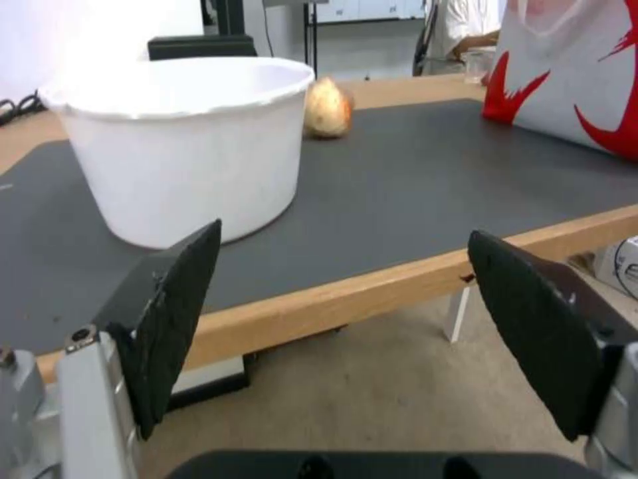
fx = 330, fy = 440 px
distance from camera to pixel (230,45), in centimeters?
65.2 cm
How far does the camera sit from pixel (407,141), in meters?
0.488 m
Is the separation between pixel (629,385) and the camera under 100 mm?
yes
